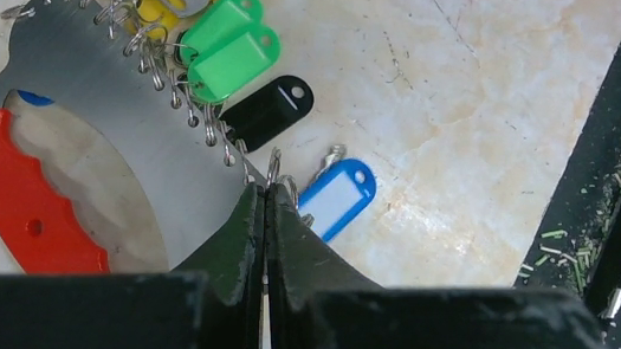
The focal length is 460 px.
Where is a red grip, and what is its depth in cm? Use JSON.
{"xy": [37, 225], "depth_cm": 17.5}
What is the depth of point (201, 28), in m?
0.211
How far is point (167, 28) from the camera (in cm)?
21.2
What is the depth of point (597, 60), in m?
0.240
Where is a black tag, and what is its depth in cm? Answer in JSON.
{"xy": [284, 101], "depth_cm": 20.8}
